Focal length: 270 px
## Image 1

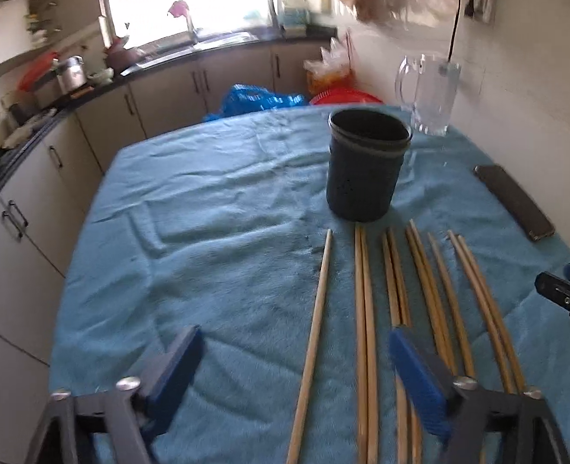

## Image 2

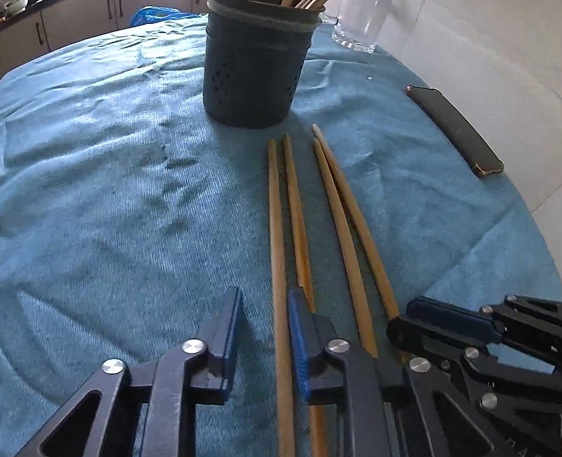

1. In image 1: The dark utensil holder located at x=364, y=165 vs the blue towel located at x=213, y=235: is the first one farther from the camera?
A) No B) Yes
A
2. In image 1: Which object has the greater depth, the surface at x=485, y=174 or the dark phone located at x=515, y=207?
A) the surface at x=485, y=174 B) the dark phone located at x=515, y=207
A
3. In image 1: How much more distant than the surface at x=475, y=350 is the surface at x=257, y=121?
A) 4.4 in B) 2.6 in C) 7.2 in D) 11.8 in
D
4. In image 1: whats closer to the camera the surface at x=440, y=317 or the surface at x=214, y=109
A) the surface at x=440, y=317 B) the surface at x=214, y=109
A
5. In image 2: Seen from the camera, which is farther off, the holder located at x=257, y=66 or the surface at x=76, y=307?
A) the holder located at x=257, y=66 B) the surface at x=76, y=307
A
